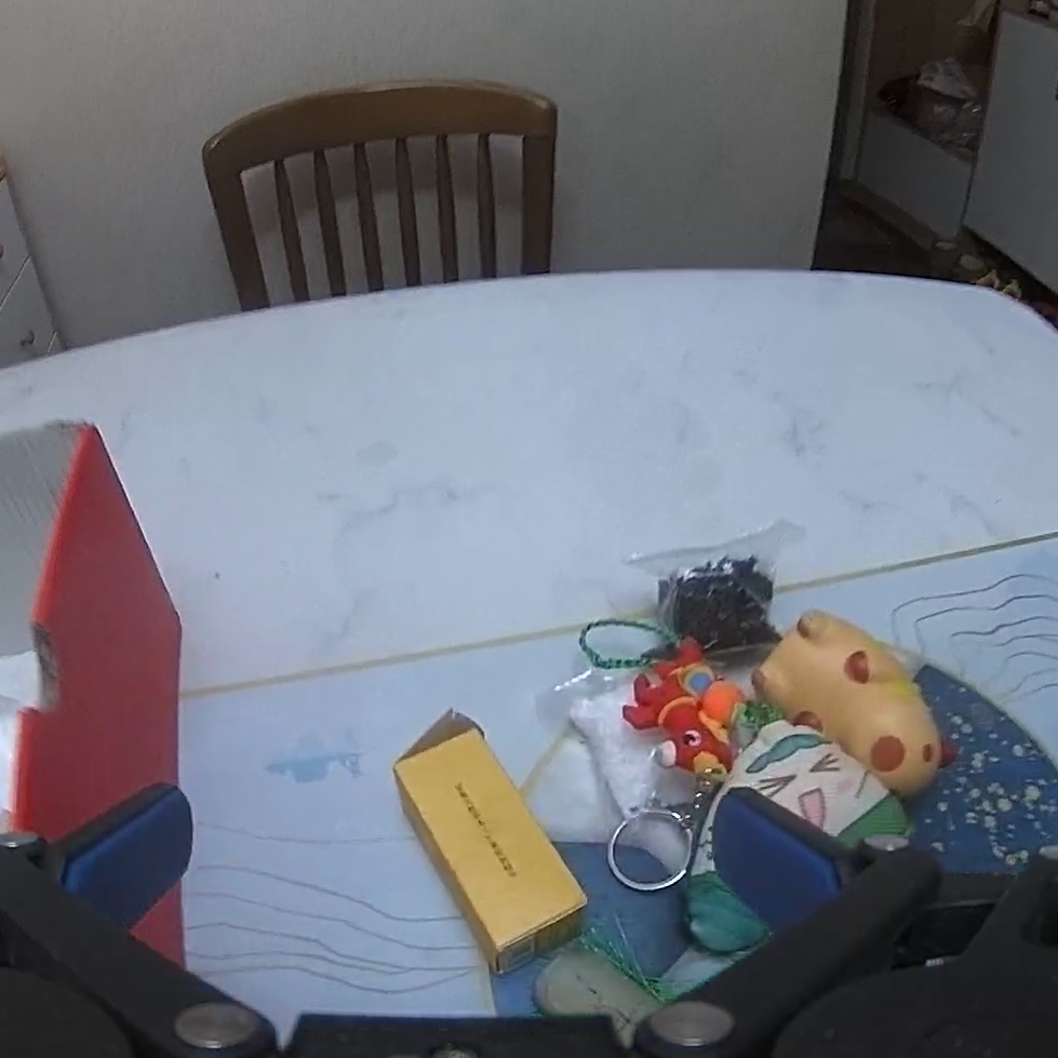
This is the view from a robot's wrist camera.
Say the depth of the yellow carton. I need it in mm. That's 225 millimetres.
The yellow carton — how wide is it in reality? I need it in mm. Roughly 32 millimetres.
